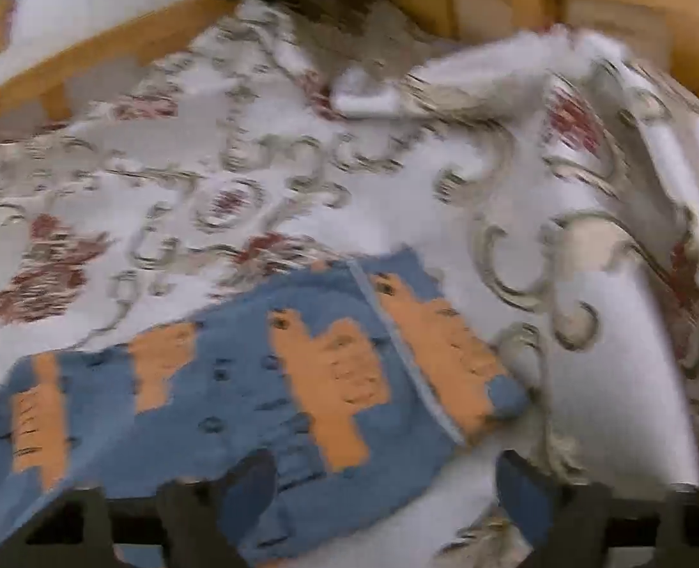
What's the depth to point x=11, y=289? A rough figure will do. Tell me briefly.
The camera is 394mm from point x=11, y=289.

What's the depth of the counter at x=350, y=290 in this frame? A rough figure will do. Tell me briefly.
I don't see the counter anywhere in the frame.

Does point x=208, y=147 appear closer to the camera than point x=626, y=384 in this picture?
No

